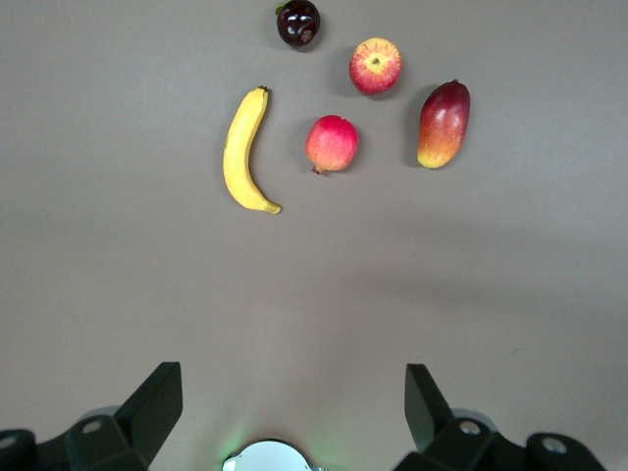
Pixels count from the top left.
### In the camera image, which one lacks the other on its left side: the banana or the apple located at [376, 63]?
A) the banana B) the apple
A) the banana

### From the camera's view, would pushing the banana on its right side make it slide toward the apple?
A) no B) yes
A) no

